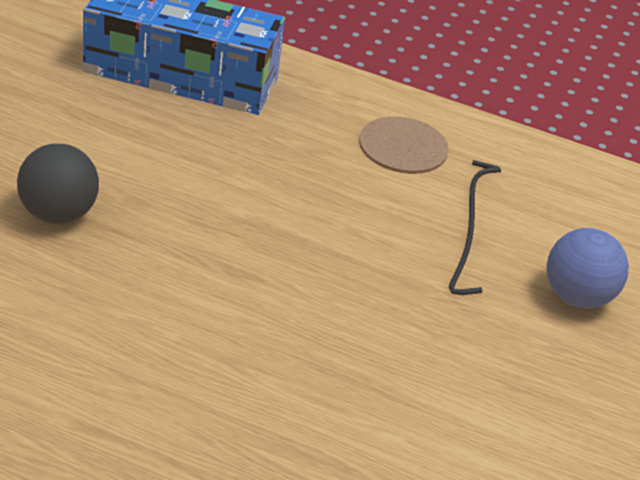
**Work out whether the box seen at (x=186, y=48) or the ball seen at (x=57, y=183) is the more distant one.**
the box

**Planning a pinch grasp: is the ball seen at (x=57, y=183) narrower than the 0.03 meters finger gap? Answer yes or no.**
no

